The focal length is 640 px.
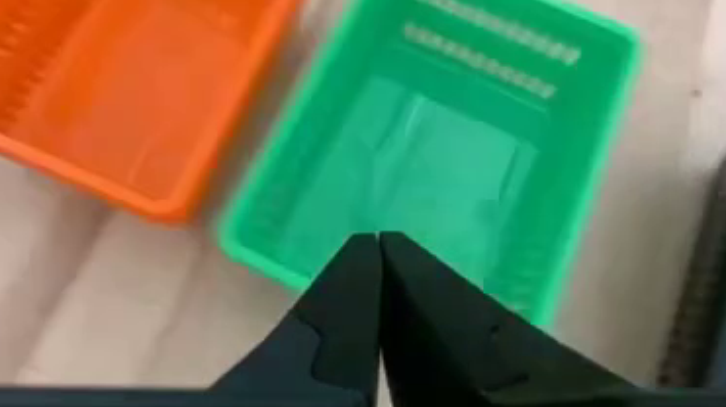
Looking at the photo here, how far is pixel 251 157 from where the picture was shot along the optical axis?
0.926 ft

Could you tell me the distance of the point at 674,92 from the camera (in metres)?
0.311

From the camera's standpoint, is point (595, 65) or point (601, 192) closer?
point (595, 65)

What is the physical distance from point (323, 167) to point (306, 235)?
0.104ft

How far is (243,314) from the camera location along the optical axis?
26.2 cm

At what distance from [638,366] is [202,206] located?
19.2 cm

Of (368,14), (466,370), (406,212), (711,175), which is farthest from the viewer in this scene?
(711,175)

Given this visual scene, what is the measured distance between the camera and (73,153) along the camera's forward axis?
26.8 centimetres

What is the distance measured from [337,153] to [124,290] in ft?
0.351

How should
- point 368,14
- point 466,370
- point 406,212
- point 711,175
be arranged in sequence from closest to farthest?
point 466,370, point 368,14, point 406,212, point 711,175

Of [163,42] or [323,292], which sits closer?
[323,292]

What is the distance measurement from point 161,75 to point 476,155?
148 millimetres

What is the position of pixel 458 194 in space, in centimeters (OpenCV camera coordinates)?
(4.1, -0.4, 28.3)

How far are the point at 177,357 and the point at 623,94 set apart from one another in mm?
200

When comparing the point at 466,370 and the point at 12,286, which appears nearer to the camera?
the point at 466,370

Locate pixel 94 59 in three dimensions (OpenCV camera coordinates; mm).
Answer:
(-124, -66, 281)

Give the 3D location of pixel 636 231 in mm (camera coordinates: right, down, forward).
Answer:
(119, 12, 289)

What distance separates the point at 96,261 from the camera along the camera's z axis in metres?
0.261

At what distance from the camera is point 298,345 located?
67 millimetres

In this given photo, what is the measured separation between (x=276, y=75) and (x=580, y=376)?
0.251m

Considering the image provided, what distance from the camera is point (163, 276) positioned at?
0.861 ft

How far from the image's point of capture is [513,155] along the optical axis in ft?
0.953

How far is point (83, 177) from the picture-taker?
0.677 ft
